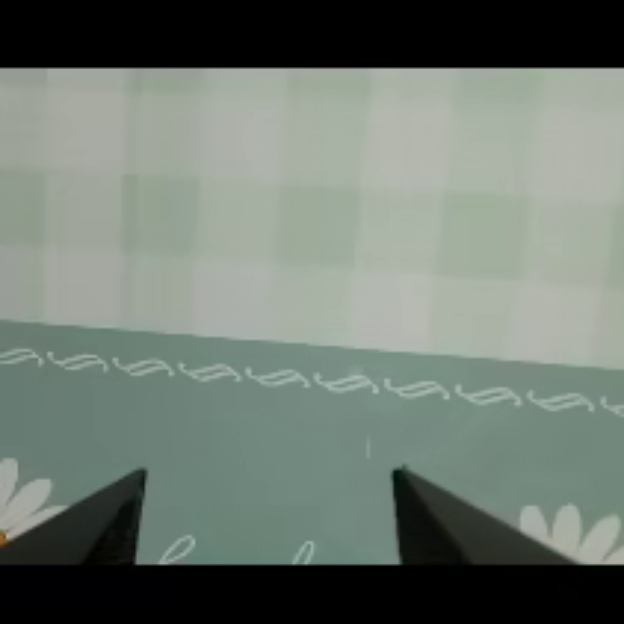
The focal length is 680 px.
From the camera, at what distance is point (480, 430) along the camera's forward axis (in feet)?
1.187

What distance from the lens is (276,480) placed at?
36.5 cm

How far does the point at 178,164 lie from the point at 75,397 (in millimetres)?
139

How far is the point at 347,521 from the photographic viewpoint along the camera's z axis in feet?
1.205

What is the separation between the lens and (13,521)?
373 millimetres

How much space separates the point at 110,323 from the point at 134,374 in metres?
0.030

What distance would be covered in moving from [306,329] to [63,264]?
0.135 meters

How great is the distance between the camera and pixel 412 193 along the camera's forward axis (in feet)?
1.149

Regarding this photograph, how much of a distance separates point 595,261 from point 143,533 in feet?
0.920

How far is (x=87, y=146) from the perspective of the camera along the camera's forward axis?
1.153 ft

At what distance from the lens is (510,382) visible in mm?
359

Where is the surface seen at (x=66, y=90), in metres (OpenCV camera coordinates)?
(-0.126, -0.114, 0.349)

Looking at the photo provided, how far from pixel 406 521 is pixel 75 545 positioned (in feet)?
0.288

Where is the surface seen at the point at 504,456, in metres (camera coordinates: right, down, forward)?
(0.101, 0.077, 0.363)

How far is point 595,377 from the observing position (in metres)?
0.358

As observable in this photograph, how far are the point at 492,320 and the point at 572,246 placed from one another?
5.2 centimetres

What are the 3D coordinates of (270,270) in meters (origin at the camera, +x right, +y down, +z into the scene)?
(-0.022, -0.022, 0.356)

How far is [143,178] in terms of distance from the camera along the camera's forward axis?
35.2 cm
